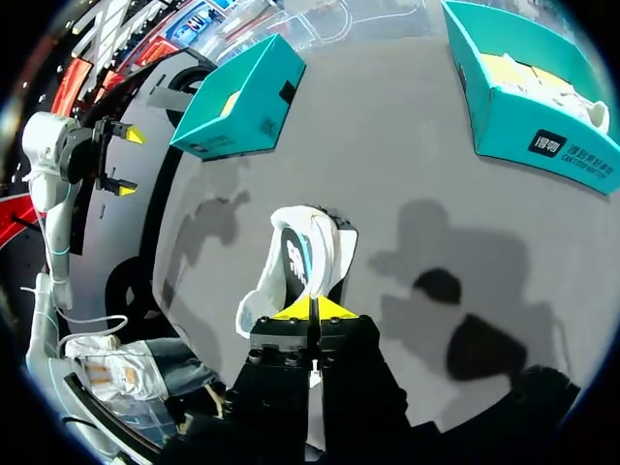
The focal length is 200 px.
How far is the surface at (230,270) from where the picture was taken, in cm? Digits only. 43
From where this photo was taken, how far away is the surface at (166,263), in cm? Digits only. 64
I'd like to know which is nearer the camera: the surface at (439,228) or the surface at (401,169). surface at (439,228)
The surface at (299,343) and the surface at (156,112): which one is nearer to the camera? surface at (299,343)
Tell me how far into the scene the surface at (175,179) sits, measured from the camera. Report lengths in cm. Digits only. 74
